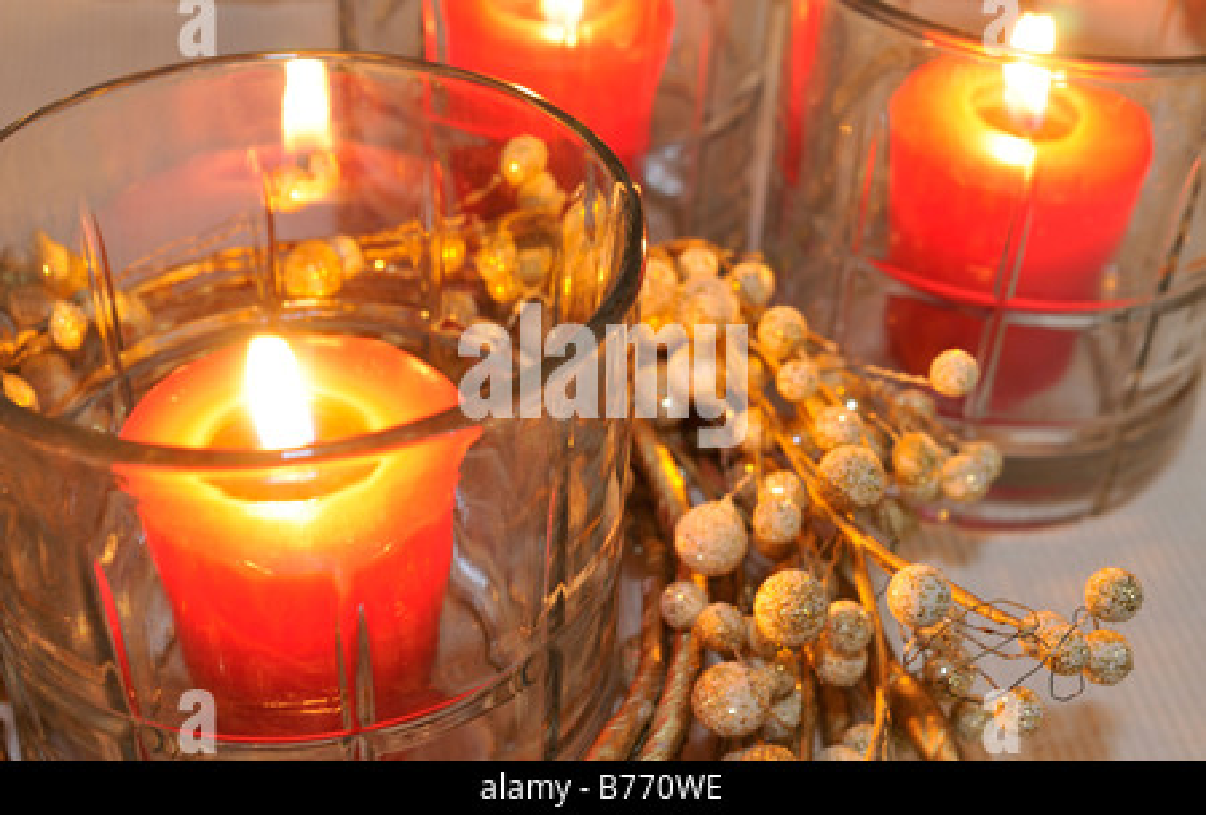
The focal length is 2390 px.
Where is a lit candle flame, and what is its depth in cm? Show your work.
Pixel: (1027, 73)
Opposite edges: (1025, 124), (1035, 14)
Size in pixels = √((1035 − 1025)² + (124 − 14)²) = 110 px
Physical size ≈ 1.8 cm
Depth = focal length × physical size / size in pixels = 2390 × 1.8 / 110 = 39.1 cm
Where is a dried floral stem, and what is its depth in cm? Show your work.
Pixel: (869, 540)
Opposite edges: (770, 419), (1019, 628)
Size in pixels = √((1019 − 770)² + (628 − 419)²) = 325 px
Physical size ≈ 4.8 cm
Depth = focal length × physical size / size in pixels = 2390 × 4.8 / 325 = 35.3 cm
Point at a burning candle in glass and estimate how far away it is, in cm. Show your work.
Pixel: (304, 516)
Opposite edges: (298, 60), (304, 730)
Size in pixels = √((304 − 298)² + (730 − 60)²) = 670 px
Physical size ≈ 9.1 cm
Depth = focal length × physical size / size in pixels = 2390 × 9.1 / 670 = 32.5 cm
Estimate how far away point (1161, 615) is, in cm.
39.8
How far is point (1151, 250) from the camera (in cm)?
41.0
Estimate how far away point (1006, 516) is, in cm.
41.8
